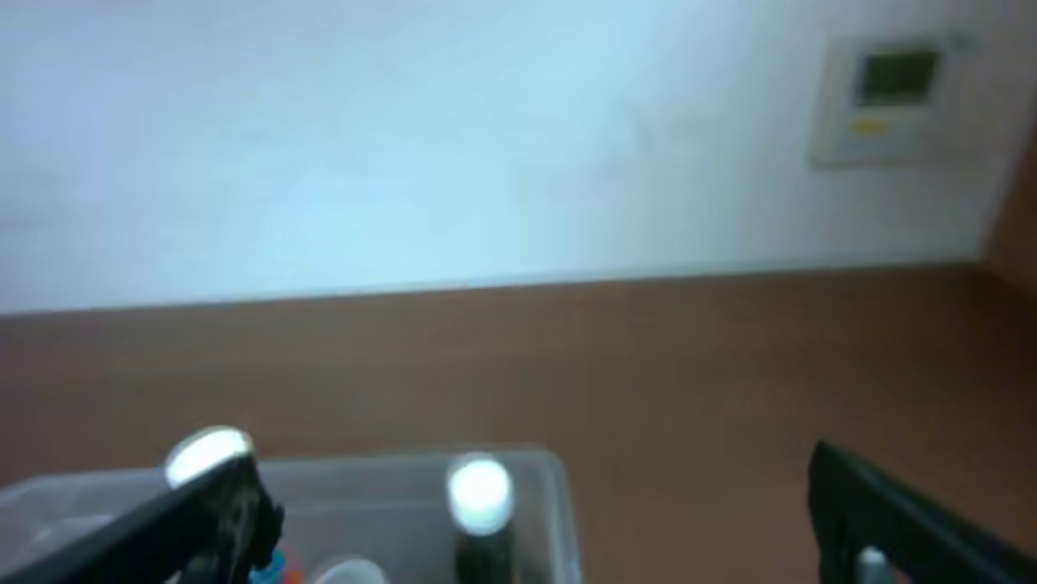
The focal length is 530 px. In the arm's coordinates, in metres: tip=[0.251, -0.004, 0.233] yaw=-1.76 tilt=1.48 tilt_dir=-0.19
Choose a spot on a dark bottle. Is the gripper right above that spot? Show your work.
Dark bottle: at (480, 493)
Going straight down, the gripper lands: below the image
Gap right in the image ≈ -0.026 m
Gap up in the image ≈ 0.107 m
Image right, in the arm's axes = (cos(yaw), sin(yaw)) = (cos(-1.76), sin(-1.76)) = (-0.188, -0.982)
Image up, in the arm's axes = (-sin(yaw), cos(yaw)) = (0.982, -0.188)
Move = gap right * image right + gap up * image up = -0.026 * (-0.188, -0.982) + 0.107 * (0.982, -0.188) = (0.110, 0.005) m
New position = tip + move = (0.251, -0.004) + (0.110, 0.005) = (0.361, 0.001) m
Length of the move = sqrt(0.110^2 + 0.005^2) = 0.110 m
Lined up (within 0.02 m)? 0.110 >= 0.02, so no
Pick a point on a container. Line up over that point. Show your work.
Container: at (365, 503)
Going straight down, the gripper lands: below the image
Gap right in the image ≈ -0.104 m
Gap up in the image ≈ 0.149 m
Image right, in the arm's axes = (cos(yaw), sin(yaw)) = (cos(-1.76), sin(-1.76)) = (-0.188, -0.982)
Image up, in the arm's axes = (-sin(yaw), cos(yaw)) = (0.982, -0.188)
Move = gap right * image right + gap up * image up = -0.104 * (-0.188, -0.982) + 0.149 * (0.982, -0.188) = (0.166, 0.074) m
New position = tip + move = (0.251, -0.004) + (0.166, 0.074) = (0.417, 0.070) m
Length of the move = sqrt(0.166^2 + 0.074^2) = 0.182 m
Lined up before moving (within 0.02 m)? 0.182 >= 0.02, so no
